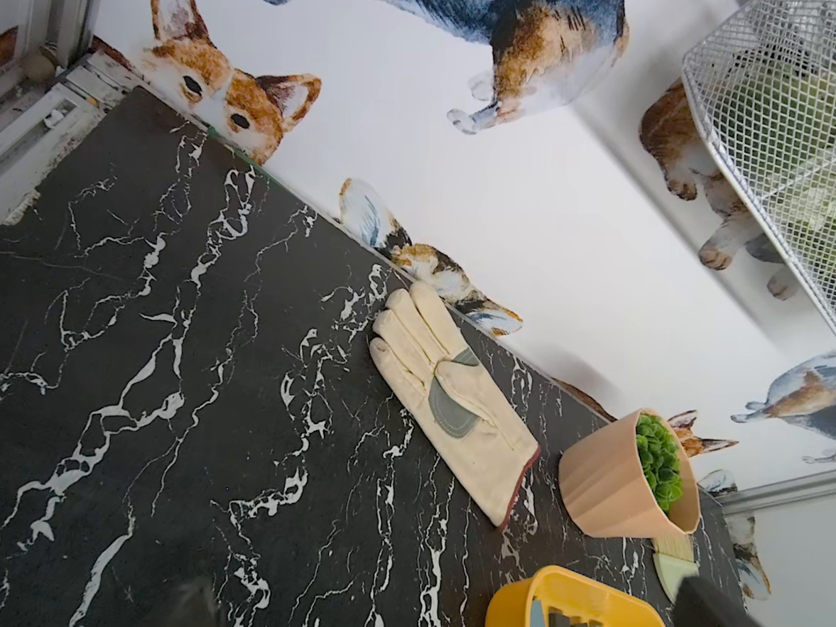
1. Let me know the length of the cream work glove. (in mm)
About 244 mm.
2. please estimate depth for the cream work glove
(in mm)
It's roughly 510 mm from the lens.
